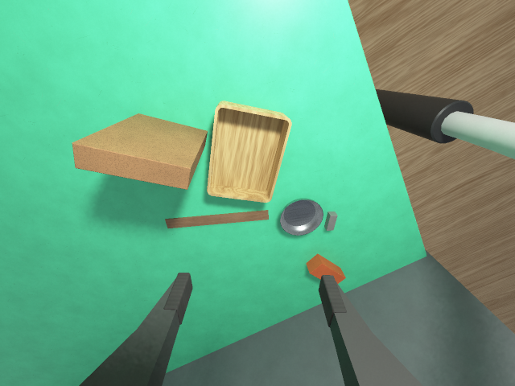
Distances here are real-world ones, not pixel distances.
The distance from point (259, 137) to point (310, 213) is 24 cm.
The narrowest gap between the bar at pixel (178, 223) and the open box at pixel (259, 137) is 5 cm.
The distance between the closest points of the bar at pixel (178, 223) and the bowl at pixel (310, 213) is 3 cm.
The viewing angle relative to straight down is 30°.
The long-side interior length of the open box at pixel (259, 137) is 18 cm.
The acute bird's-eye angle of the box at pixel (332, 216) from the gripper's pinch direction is 88°.
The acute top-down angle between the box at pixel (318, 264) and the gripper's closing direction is 39°.
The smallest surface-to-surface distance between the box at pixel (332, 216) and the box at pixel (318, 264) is 10 cm.
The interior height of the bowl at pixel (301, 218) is 2 cm.
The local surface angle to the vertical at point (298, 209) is 90°.
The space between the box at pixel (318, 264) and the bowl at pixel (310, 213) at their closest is 12 cm.
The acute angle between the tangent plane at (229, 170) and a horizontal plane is 0°.
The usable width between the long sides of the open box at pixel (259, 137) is 13 cm.
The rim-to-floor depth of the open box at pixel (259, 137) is 5 cm.
